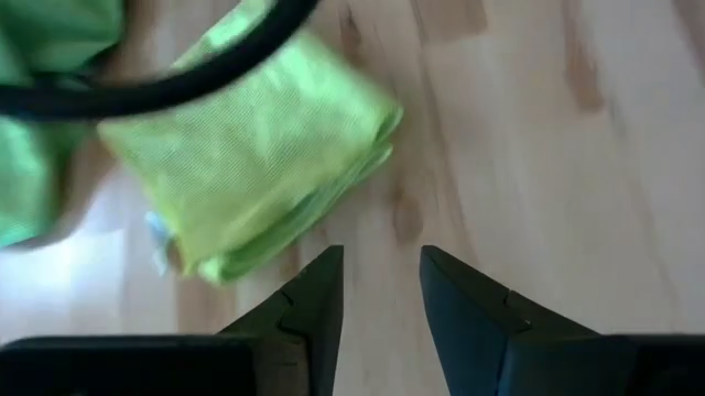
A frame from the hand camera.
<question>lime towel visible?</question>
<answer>Yep</answer>
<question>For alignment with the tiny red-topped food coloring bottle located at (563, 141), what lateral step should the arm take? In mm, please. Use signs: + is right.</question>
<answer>Tiny red-topped food coloring bottle not found</answer>
